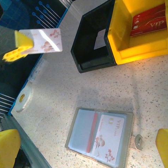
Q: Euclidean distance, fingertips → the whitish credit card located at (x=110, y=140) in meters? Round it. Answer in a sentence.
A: The distance from the fingertips to the whitish credit card located at (x=110, y=140) is 0.19 m.
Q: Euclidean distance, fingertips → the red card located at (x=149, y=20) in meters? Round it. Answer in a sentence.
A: The distance from the fingertips to the red card located at (x=149, y=20) is 0.34 m.
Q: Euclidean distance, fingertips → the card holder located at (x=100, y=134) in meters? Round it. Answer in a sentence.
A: The distance from the fingertips to the card holder located at (x=100, y=134) is 0.20 m.
